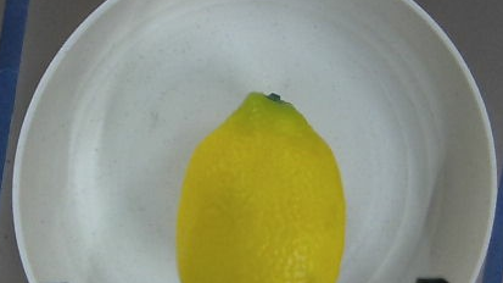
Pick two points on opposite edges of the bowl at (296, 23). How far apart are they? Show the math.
Actual size ≈ 20.0 cm
Opposite edges: (15, 164), (495, 164)
Size in the image = 495 - 15 = 480 px
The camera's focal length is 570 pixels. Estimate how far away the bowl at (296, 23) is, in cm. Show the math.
Depth = focal length × actual size / size in the image = 570 × 20.0 / 480 = 23.8 cm
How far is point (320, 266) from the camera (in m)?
0.20
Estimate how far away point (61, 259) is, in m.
0.24
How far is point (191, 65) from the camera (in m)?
0.25
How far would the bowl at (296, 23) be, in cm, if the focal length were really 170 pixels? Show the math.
Depth = focal length × actual size / size in the image = 170 × 20.0 / 480 = 7.1 cm
